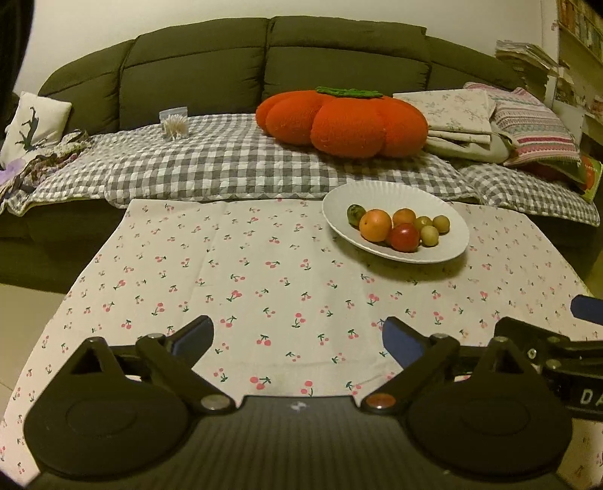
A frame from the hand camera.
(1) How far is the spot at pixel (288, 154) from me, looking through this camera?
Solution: About 48.5 centimetres
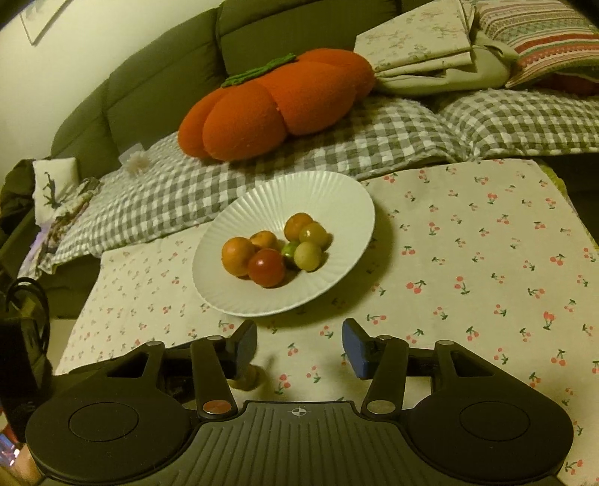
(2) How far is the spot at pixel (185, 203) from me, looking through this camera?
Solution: About 43.2 centimetres
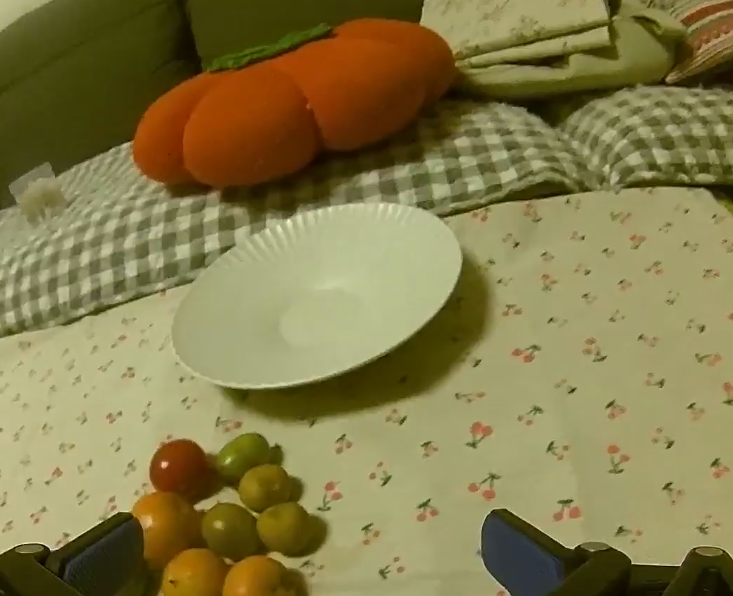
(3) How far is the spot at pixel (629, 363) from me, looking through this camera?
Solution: About 28.3 centimetres
